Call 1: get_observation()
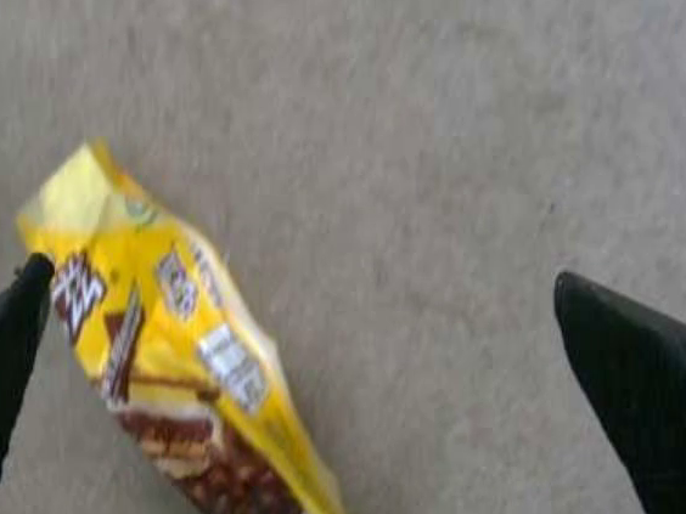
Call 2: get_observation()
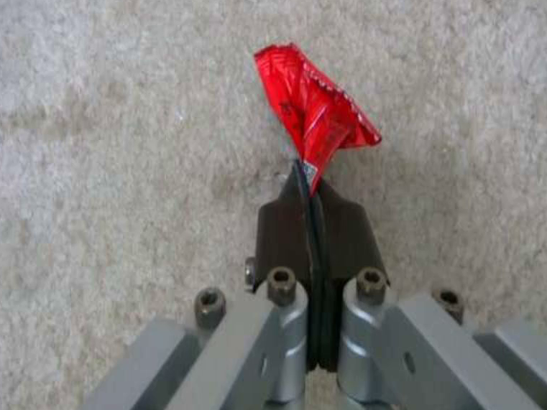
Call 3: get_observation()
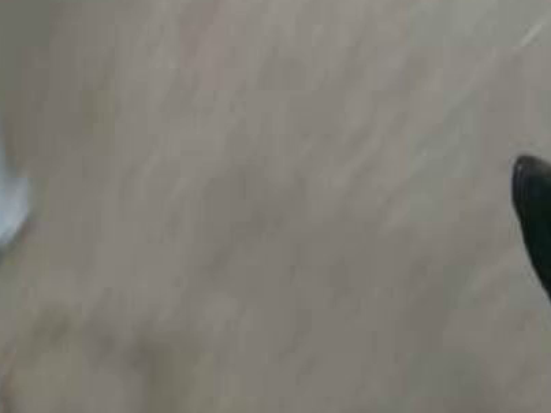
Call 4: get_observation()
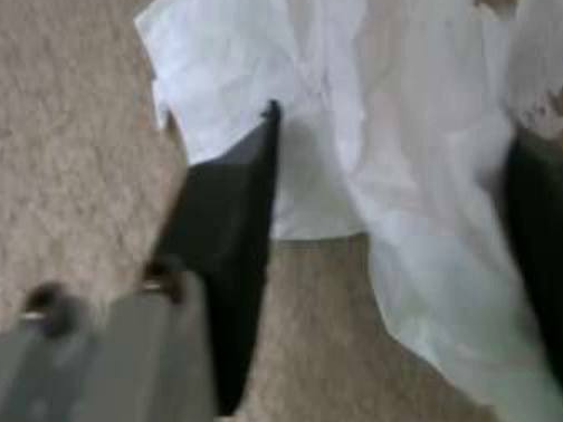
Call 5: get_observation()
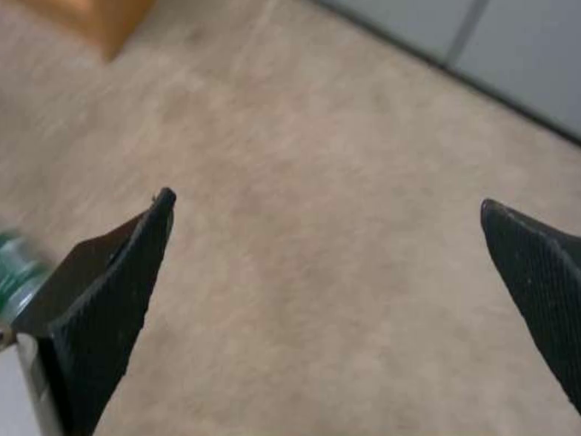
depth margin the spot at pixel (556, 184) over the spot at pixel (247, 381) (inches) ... 9.1
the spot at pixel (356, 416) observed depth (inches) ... 16.5
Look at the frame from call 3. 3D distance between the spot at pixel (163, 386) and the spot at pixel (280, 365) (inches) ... 1.5
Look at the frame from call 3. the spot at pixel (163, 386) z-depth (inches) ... 8.1
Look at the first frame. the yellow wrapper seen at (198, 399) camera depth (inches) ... 9.0
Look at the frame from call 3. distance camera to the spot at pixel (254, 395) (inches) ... 8.2
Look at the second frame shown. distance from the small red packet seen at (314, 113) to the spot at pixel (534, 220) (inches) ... 3.5
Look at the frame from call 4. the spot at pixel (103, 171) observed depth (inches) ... 6.7
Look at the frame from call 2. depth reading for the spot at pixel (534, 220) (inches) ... 5.0
